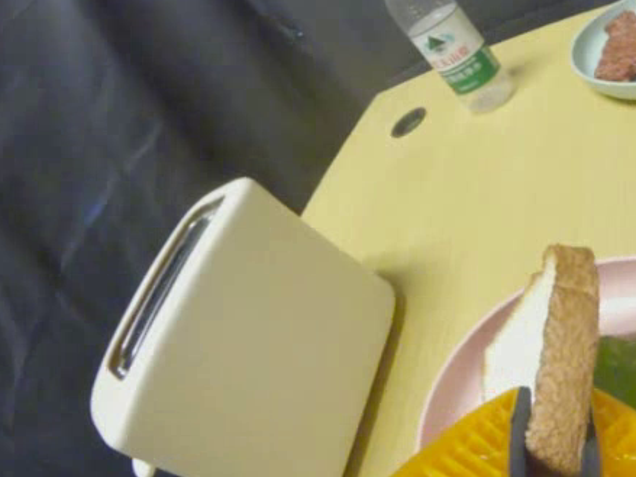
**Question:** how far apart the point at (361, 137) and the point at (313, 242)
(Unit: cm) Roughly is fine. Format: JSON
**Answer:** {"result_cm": 39}

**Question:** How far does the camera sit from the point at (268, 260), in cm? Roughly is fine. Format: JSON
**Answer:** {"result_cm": 29}

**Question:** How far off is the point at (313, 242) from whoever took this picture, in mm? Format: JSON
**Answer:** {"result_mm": 317}

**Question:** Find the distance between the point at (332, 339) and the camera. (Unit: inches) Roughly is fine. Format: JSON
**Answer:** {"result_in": 12}

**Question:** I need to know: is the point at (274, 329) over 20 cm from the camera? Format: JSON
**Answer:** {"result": true}

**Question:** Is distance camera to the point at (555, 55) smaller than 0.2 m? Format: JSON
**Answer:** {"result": false}

